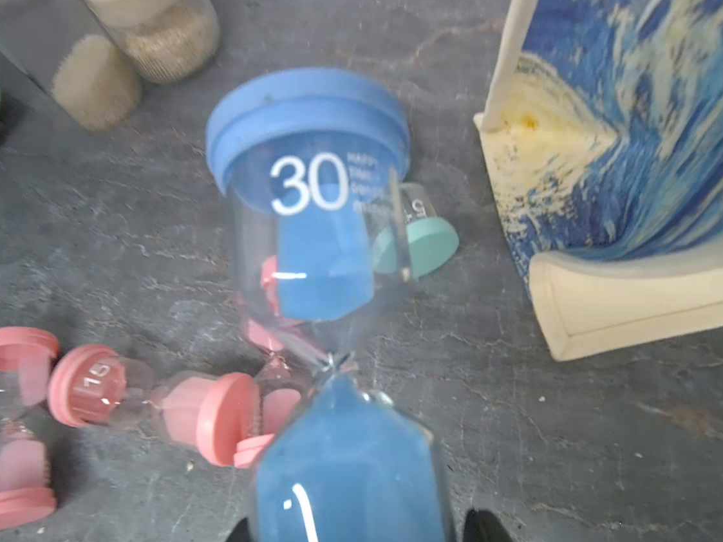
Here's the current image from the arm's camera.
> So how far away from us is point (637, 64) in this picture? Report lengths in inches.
6.5 inches
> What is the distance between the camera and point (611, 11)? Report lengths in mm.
155 millimeters
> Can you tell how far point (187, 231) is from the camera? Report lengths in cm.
30.8 centimeters
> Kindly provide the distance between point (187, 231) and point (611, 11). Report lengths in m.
0.268 meters
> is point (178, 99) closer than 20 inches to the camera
yes
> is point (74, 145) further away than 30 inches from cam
no
